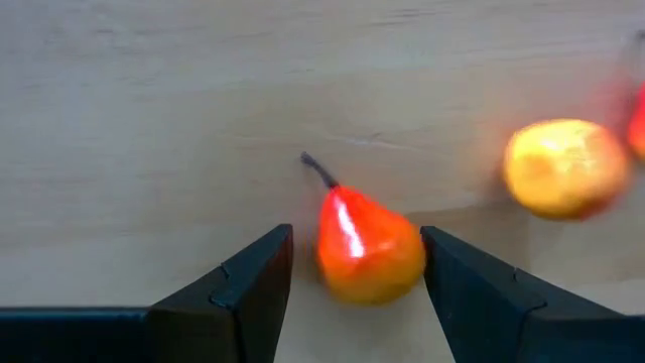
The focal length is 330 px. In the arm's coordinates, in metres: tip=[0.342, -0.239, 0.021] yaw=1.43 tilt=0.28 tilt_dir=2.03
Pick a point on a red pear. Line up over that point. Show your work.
Red pear: at (368, 247)
Spot straight below the gripper: (354, 241)
Gap right in the picture ≈ -0.003 m
Gap up in the picture ≈ 0.006 m
Picture right, in the arm's axes = (cos(yaw), sin(yaw)) = (cos(1.43), sin(1.43)) = (0.140, 0.990)
Picture up, in the arm's axes = (-sin(yaw), cos(yaw)) = (-0.990, 0.140)
Move = gap right * picture right + gap up * picture up = -0.003 * (0.140, 0.990) + 0.006 * (-0.990, 0.140) = (-0.006, -0.002) m
Target = tip + move = (0.342, -0.239) + (-0.006, -0.002) = (0.336, -0.241) m
Length of the move = sqrt((-0.006)^2 + (-0.002)^2) = 0.006 m
Lined up already (within 0.02 m)? 0.006 < 0.02, so yes
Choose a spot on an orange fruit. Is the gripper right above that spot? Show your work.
Orange fruit: at (564, 167)
Spot straight below the gripper: (354, 241)
Gap right in the picture ≈ 0.054 m
Gap up in the picture ≈ 0.026 m
Picture right, in the arm's axes = (cos(yaw), sin(yaw)) = (cos(1.43), sin(1.43)) = (0.140, 0.990)
Picture up, in the arm's axes = (-sin(yaw), cos(yaw)) = (-0.990, 0.140)
Move = gap right * picture right + gap up * picture up = 0.054 * (0.140, 0.990) + 0.026 * (-0.990, 0.140) = (-0.018, 0.057) m
Target = tip + move = (0.342, -0.239) + (-0.018, 0.057) = (0.324, -0.182) m
Length of the move = sqrt((-0.018)^2 + 0.057^2) = 0.060 m
Lined up (within 0.02 m)? 0.060 >= 0.02, so no
